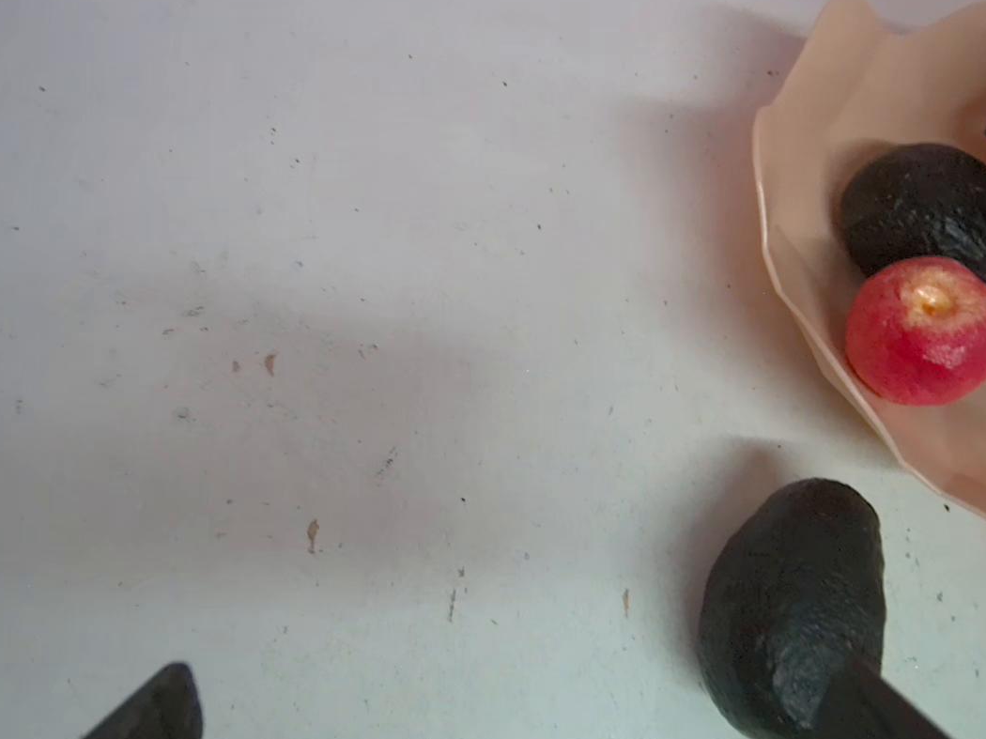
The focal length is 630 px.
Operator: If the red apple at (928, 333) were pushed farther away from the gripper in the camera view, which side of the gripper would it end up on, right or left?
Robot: right
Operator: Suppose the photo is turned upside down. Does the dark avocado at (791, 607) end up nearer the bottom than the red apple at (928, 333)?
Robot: no
